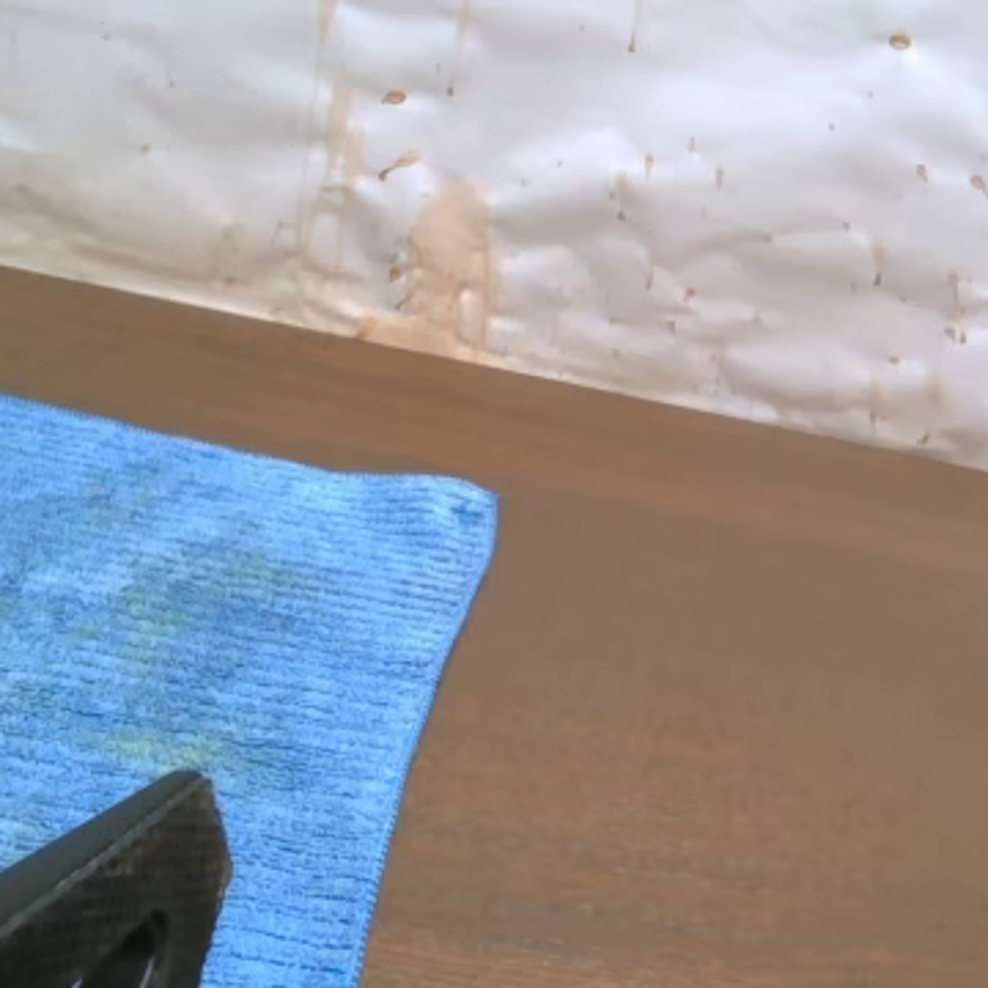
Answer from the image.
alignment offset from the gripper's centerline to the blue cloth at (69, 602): left: 0.218 metres, down: 0.117 metres
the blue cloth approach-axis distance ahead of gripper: 0.207 metres
